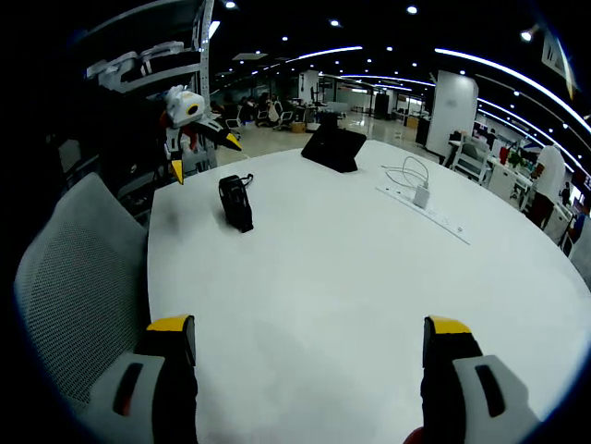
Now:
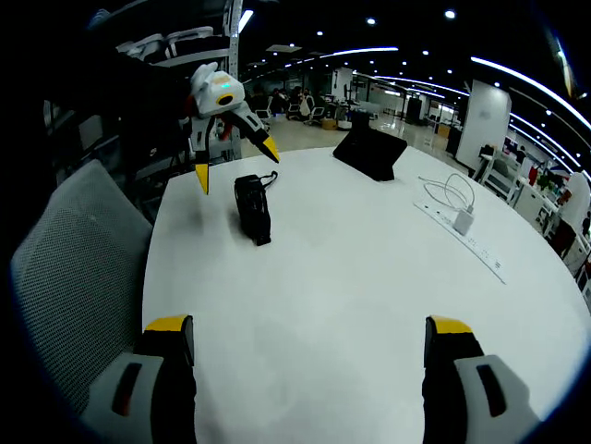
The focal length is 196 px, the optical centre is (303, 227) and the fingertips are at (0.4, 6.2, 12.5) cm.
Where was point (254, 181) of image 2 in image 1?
[235, 180]
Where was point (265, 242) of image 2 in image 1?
[248, 229]
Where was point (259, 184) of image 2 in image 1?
[239, 182]
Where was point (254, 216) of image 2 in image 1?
[237, 210]
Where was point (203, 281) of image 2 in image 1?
[198, 278]
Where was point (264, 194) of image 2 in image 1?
[244, 190]
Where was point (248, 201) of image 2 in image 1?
[232, 195]
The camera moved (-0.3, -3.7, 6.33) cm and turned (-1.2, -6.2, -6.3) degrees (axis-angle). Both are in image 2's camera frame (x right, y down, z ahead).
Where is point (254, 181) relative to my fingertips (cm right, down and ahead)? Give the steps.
In image 1: (235, 180)
Lens distortion: too large to triangulate
Estimated depth ≈ 29.1 cm
Right of the camera ≈ -7.6 cm
Down from the camera ≈ -7.1 cm
Offset = (right, down, depth) - fingertips = (-7.6, -7.1, 29.1) - (0.4, 6.2, 12.5) = (-8.0, -13.3, 16.6) cm
Would closing now pinch that exact spot? no
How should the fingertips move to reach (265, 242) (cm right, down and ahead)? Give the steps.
In image 1: (248, 229)
Lens distortion: small
Corrected for the turn = (248, 229) rotated by (1.2, 6.2, 6.3) degrees = (271, 220)
Disparity in y = 220 - 242 = -22 px
Pixels from centre = 220 - 227 = -7 px
Depth = (focal length * move down - pixels from centre * move ahead) / disparity = (196 * (-3.7) - (-7) * 6.33) / (-22) = (-725.2 - (-44.31)) / (-22) = -680.89 / (-22) = 30.9 cm
Right of the camera ≈ -6.2 cm
Down from the camera ≈ 2.3 cm
Offset = (right, down, depth) - fingertips = (-6.2, 2.3, 30.9) - (0.4, 6.2, 12.5) = (-6.6, -3.9, 18.4) cm
Would closing now pinch that exact spot? no
